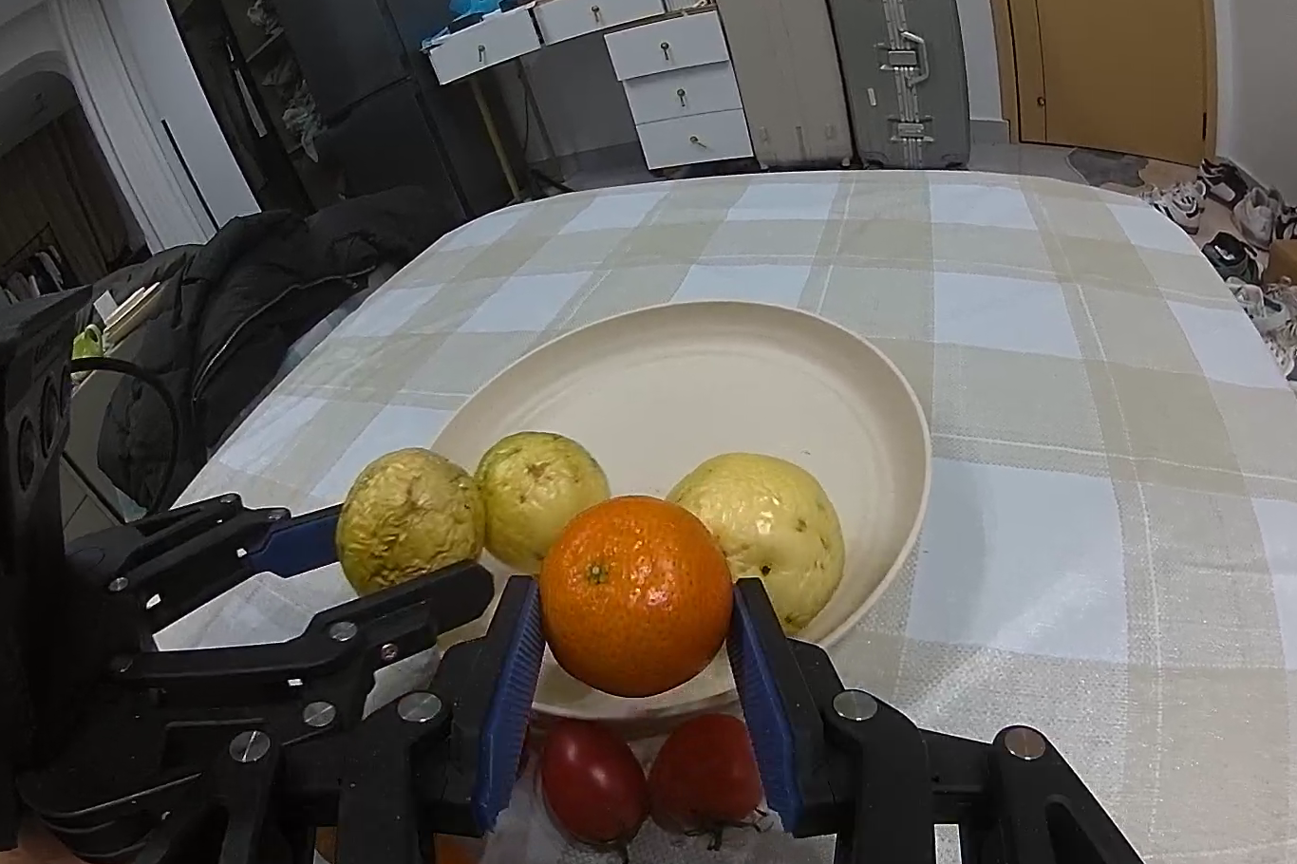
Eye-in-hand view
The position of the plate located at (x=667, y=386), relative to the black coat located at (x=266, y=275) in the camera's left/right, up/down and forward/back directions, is 0.53 m right, 0.22 m down and 0.42 m back.
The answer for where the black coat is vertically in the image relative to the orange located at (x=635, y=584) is up.
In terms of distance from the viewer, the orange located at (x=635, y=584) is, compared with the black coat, closer.
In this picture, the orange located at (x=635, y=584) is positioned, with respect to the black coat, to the right.
